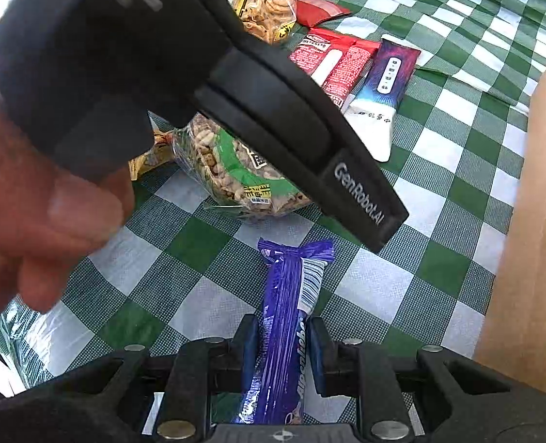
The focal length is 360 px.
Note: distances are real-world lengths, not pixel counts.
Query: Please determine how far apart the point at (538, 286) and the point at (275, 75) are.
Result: 5.3 in
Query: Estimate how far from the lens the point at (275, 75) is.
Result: 3.2 in
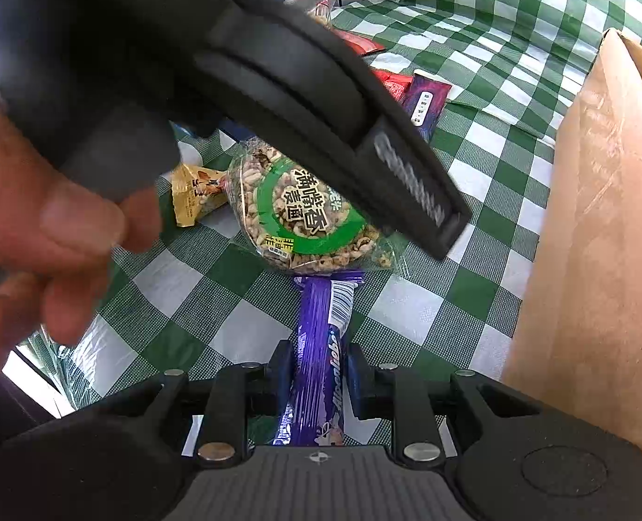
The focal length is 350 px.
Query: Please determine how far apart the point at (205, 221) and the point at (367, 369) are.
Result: 5.9 in
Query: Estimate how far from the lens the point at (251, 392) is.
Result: 3.4 in
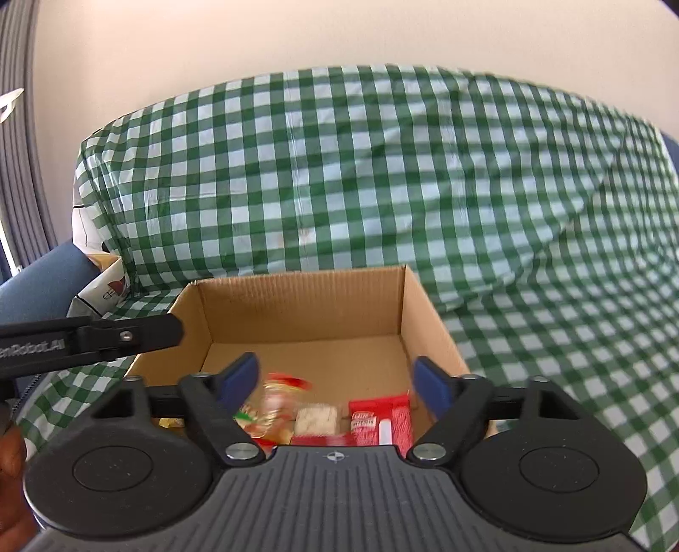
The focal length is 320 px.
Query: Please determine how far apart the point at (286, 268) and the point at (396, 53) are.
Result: 22.2 in
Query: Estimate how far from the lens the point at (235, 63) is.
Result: 23.6 in
